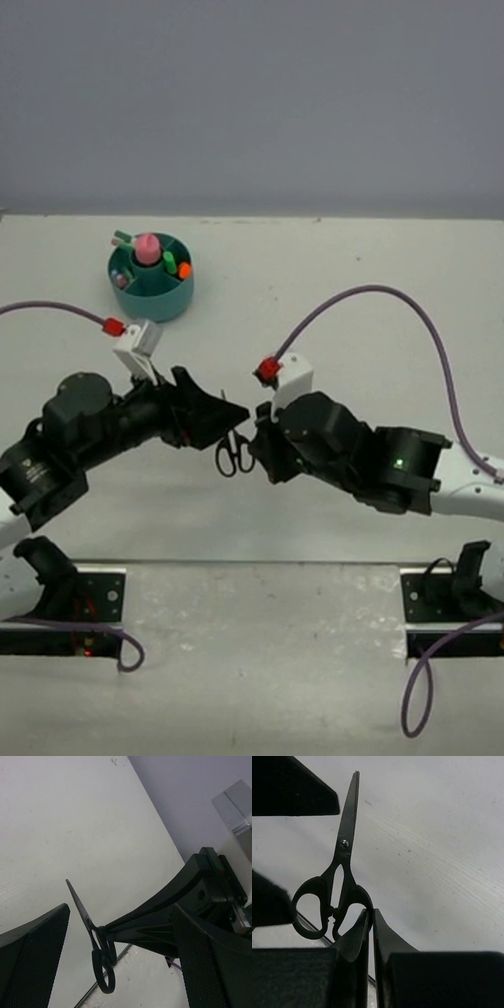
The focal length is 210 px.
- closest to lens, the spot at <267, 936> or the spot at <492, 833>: spot at <492, 833>
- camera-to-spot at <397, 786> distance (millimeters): 326
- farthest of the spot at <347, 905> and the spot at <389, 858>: spot at <389, 858>
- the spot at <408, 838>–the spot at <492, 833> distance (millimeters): 115
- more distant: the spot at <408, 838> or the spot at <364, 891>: spot at <408, 838>
